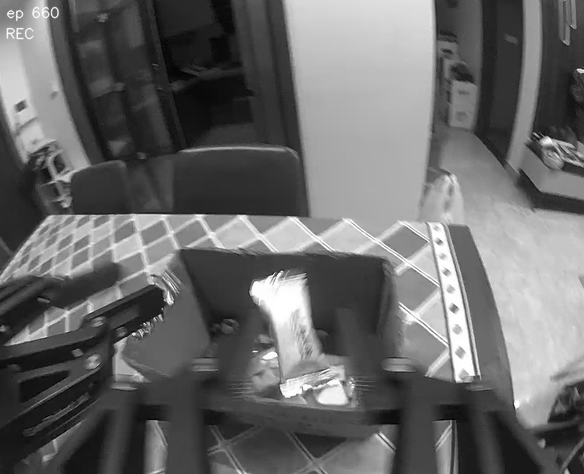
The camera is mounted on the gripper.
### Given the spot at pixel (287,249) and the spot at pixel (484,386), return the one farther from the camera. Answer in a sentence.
The spot at pixel (287,249) is the more distant one.

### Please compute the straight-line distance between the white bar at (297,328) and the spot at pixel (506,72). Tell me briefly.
Straight line: 304cm.

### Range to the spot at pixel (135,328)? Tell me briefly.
Roughly 11cm from the viewpoint.

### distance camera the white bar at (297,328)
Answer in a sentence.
Its depth is about 11cm.

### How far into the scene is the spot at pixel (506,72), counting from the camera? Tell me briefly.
Maybe 167cm.

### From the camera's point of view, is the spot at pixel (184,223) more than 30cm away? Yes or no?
yes

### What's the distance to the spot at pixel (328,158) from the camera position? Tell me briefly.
Somewhere near 127cm.

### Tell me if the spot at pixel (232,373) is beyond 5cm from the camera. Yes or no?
yes

